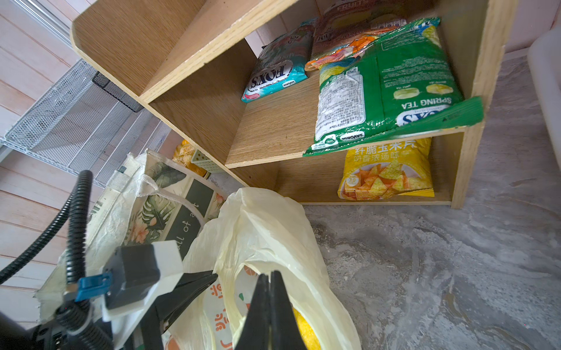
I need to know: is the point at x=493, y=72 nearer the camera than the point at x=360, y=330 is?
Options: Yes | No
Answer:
Yes
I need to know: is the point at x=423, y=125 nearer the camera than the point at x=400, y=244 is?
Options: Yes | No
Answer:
Yes
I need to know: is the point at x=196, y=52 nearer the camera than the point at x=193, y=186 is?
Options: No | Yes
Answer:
Yes
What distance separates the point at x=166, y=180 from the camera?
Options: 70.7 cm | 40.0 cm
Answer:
40.0 cm
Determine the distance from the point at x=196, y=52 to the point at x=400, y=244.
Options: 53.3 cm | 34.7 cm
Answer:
34.7 cm
